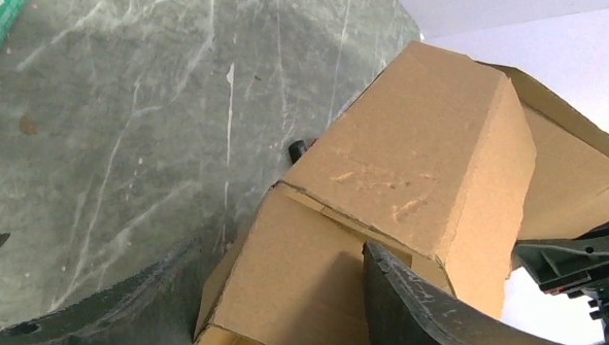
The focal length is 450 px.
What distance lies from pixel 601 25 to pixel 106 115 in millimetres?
918

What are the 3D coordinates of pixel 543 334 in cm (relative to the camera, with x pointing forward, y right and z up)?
(83.4, 45.8, -31.0)

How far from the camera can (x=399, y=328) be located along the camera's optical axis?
9.1 centimetres

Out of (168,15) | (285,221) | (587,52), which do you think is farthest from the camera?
(587,52)

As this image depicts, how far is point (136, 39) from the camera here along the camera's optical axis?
13.38 inches

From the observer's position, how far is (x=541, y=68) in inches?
35.41

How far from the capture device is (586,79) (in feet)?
2.811

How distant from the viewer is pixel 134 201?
334mm

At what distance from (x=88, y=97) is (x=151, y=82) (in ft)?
0.191

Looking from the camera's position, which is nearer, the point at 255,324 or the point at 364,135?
the point at 255,324

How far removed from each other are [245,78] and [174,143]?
0.391 feet

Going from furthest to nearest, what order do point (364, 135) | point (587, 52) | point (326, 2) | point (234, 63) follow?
1. point (587, 52)
2. point (326, 2)
3. point (234, 63)
4. point (364, 135)

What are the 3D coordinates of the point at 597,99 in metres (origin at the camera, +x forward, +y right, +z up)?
(0.843, 0.551, 0.137)

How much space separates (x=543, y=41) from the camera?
904mm

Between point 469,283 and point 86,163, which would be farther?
point 86,163

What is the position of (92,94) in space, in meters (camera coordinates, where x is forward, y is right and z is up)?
(0.307, -0.146, 0.054)

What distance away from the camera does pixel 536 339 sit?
7.1 centimetres

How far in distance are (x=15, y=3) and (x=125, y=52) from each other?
87 millimetres

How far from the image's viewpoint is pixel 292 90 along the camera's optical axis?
0.527 metres

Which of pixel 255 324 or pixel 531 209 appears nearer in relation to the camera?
pixel 255 324

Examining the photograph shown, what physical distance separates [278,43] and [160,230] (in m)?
0.258

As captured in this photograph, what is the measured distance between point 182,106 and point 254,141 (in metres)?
0.101

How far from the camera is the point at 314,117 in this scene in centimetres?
57.1
